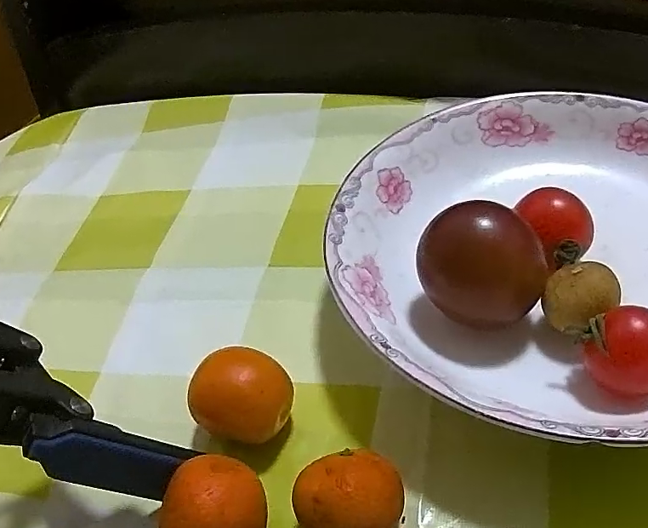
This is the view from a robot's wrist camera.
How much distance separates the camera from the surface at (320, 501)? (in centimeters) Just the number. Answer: 15.3
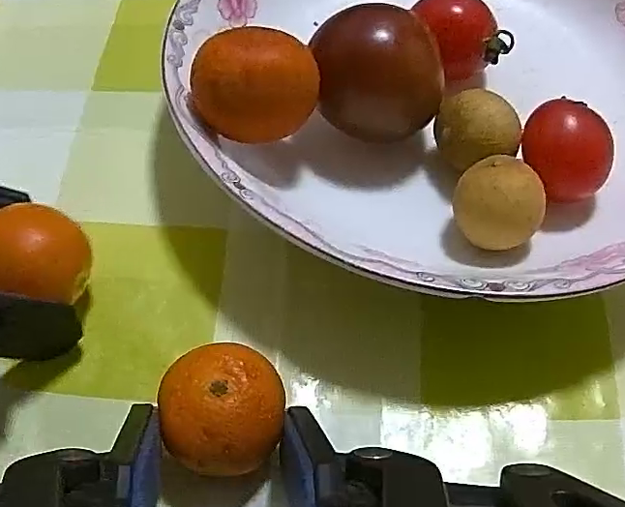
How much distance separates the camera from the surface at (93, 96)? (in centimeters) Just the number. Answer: 23.9
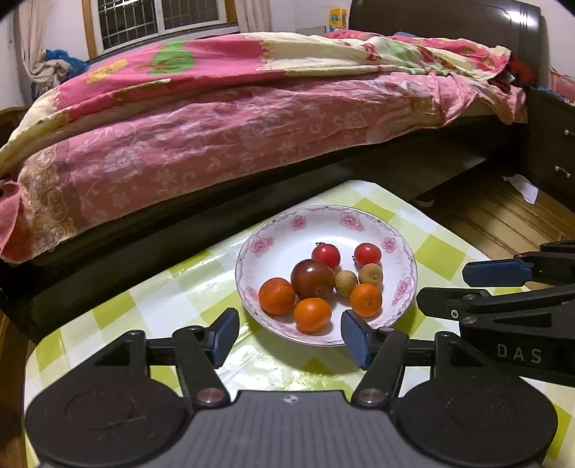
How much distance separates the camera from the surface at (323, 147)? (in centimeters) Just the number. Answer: 37.6
